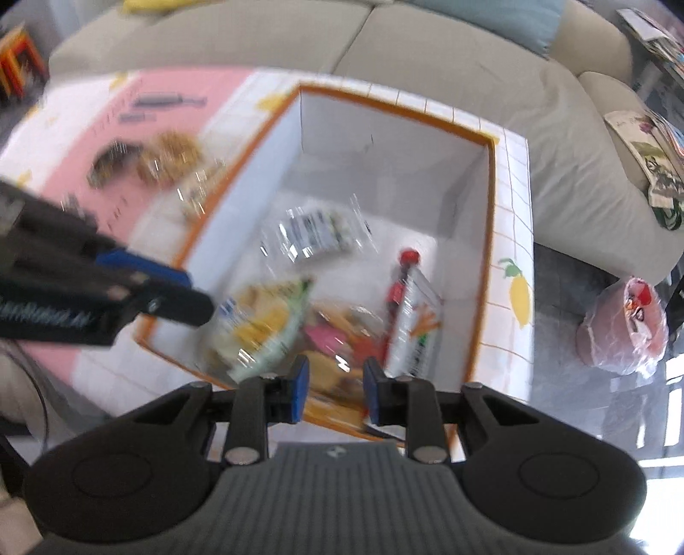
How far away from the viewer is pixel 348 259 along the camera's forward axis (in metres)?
0.335

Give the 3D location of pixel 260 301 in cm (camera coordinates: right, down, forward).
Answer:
(-6.1, 1.1, 25.4)

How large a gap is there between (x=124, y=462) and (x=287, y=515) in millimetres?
36

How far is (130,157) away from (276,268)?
11.16 inches

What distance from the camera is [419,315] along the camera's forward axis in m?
0.263

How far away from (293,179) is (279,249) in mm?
97

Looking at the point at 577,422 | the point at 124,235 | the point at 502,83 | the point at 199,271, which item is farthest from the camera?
the point at 577,422

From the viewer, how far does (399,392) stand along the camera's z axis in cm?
9.8

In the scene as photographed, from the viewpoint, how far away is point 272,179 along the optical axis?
0.332m

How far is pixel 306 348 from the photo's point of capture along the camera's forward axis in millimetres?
242

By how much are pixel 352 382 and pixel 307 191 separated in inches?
9.08

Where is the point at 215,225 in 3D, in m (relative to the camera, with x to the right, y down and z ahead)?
(-0.096, -0.049, 0.238)

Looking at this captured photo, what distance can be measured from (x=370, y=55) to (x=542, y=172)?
1.388 ft

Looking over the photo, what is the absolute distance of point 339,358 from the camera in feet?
0.792

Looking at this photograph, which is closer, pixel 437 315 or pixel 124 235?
pixel 437 315

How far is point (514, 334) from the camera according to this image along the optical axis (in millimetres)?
316

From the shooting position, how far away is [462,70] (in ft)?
1.676

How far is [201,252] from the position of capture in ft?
0.748

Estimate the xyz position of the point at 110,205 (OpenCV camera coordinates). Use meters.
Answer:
(-0.310, -0.114, 0.350)

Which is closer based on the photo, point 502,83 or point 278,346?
point 278,346

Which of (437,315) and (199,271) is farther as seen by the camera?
(437,315)

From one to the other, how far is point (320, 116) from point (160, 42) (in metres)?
0.670

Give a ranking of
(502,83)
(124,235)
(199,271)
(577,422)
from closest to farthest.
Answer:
(199,271) < (124,235) < (502,83) < (577,422)
